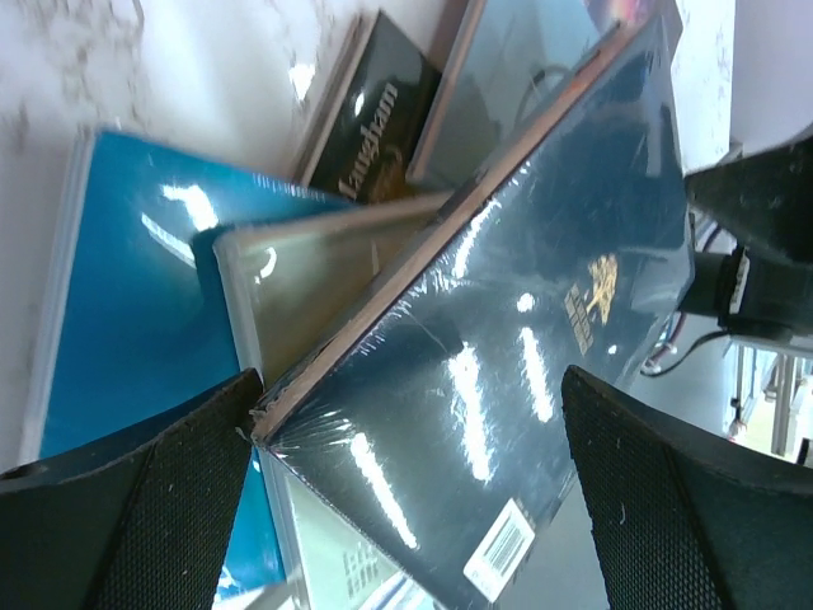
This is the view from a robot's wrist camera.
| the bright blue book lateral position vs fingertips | 0.077 meters left |
